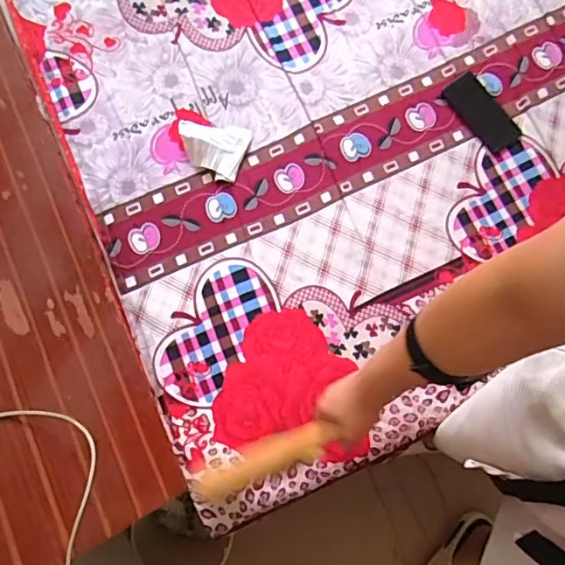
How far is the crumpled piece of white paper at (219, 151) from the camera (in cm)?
98.8
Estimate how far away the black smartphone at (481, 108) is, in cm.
102.4
